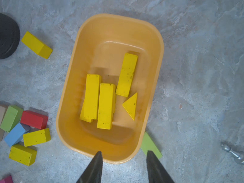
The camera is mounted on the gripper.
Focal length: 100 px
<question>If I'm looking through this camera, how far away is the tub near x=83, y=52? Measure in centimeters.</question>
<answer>~22.6 cm</answer>
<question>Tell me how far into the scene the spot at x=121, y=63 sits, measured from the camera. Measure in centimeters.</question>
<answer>~25.4 cm</answer>
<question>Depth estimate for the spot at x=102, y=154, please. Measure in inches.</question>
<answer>~7.5 in</answer>
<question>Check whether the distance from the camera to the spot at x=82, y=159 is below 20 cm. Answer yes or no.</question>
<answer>no</answer>
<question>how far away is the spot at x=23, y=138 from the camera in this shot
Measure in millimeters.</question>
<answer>~275 mm</answer>
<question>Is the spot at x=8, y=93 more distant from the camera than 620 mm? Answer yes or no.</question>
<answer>no</answer>
